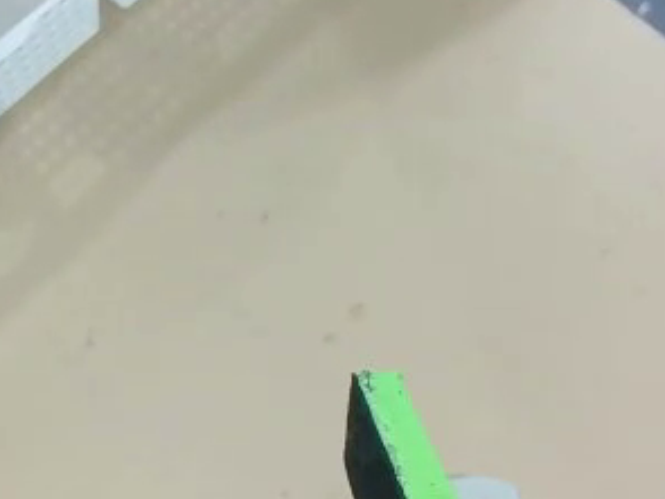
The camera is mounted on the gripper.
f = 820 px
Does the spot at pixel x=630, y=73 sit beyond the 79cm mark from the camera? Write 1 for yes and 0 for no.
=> 0
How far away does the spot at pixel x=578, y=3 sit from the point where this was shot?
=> 55.8cm
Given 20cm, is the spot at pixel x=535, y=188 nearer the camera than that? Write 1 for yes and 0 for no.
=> 0
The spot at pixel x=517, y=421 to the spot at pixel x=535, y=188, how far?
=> 14.5cm
